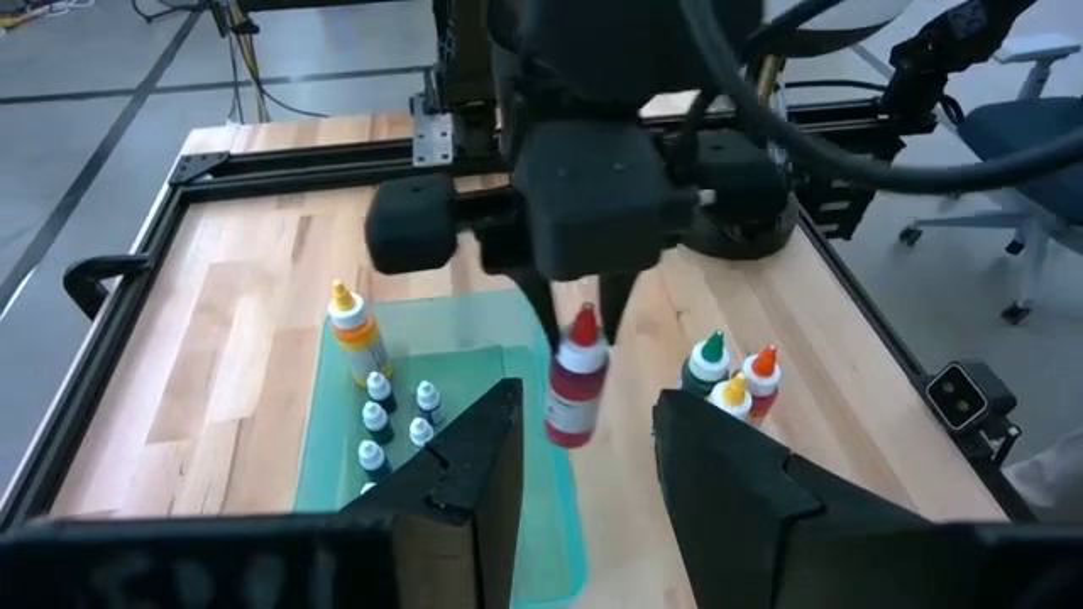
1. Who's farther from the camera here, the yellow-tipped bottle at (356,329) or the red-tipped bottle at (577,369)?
the yellow-tipped bottle
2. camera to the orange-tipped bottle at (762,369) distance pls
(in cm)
38.1 centimeters
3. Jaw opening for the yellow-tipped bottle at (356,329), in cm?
3.3 centimeters
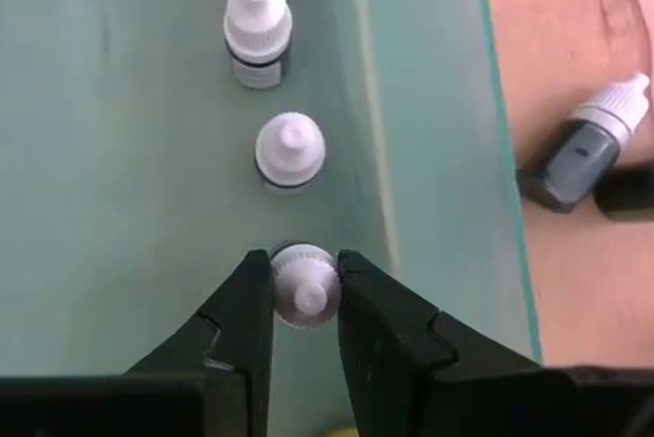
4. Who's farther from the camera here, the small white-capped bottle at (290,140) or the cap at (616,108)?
the cap
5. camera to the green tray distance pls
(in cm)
15.2 centimeters
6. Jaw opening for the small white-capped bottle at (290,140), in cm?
1.9 centimeters
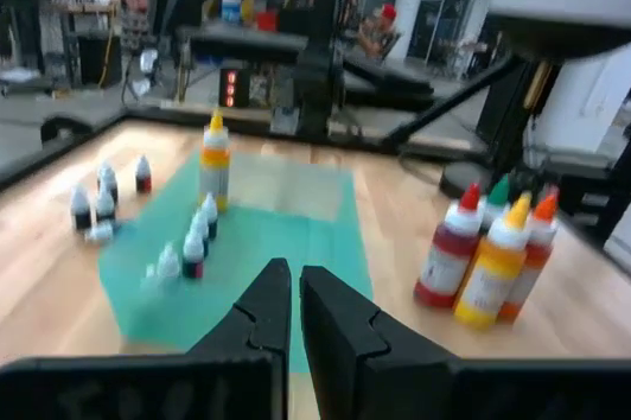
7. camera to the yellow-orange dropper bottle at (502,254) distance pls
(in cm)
33.8 centimeters
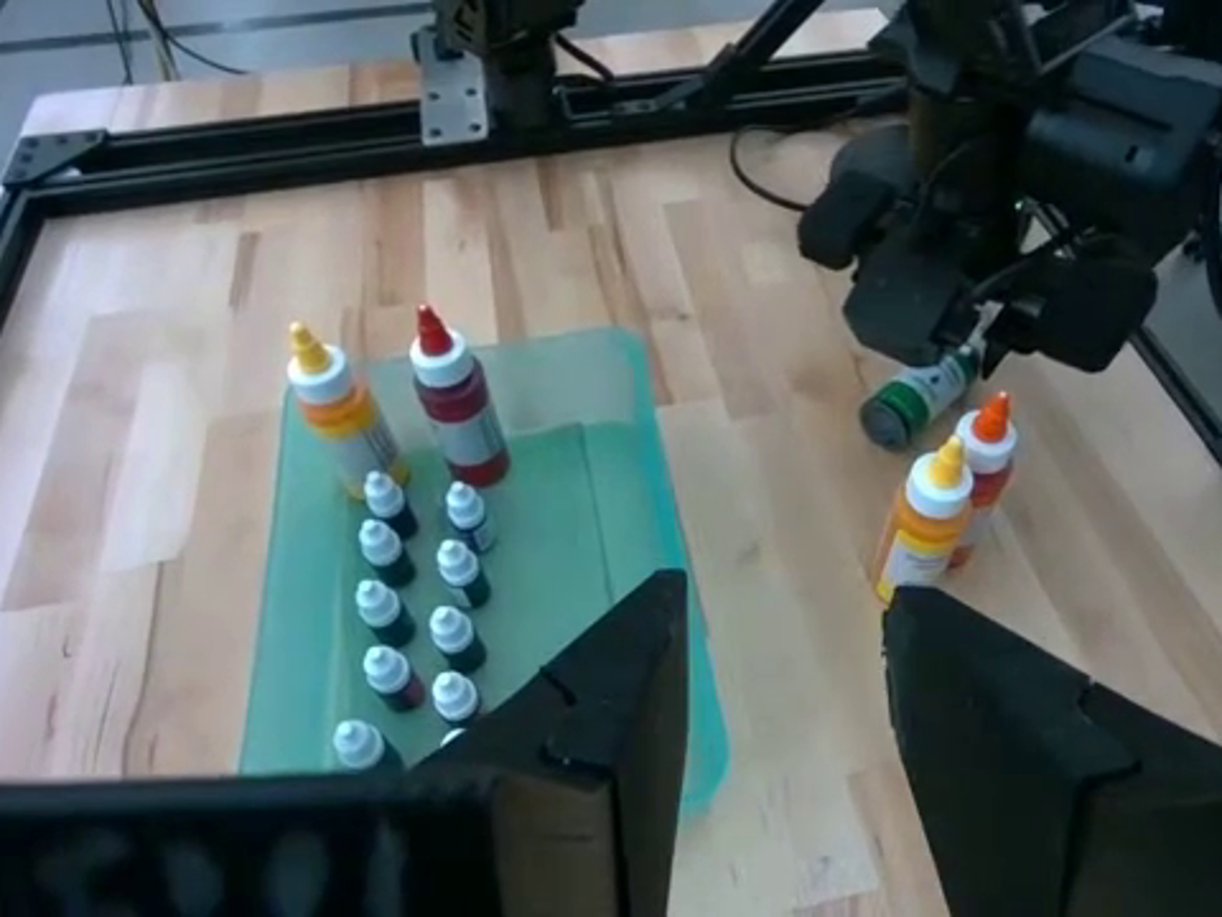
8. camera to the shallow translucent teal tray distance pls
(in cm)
46.2 centimeters
